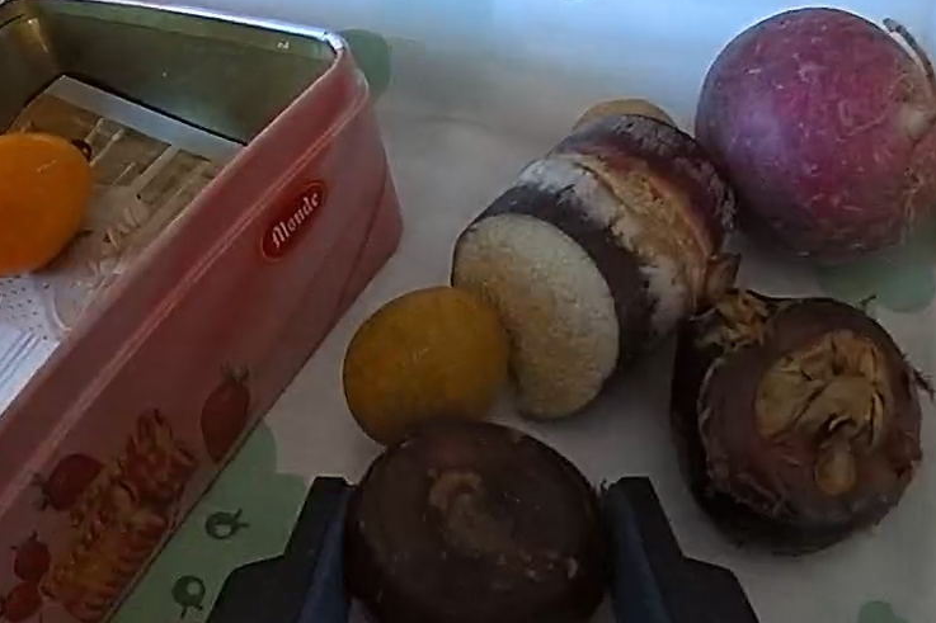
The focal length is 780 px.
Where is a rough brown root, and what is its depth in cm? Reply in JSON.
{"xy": [804, 423], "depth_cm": 10.8}
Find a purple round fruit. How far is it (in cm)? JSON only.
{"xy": [823, 137], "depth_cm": 12.3}
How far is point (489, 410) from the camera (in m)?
0.141
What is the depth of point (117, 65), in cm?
20.6
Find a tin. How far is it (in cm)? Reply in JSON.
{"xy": [213, 239], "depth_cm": 12.3}
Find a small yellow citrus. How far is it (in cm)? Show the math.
Pixel: (426, 366)
Edge pixels: (342, 384), (507, 337)
Apparent size = sqrt((507 - 342)^2 + (384 - 337)^2) = 172 px
Physical size ≈ 2.9 cm
Depth = focal length * physical size / apparent size = 780 * 2.9 / 172 = 13.2 cm
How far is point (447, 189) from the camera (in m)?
0.183
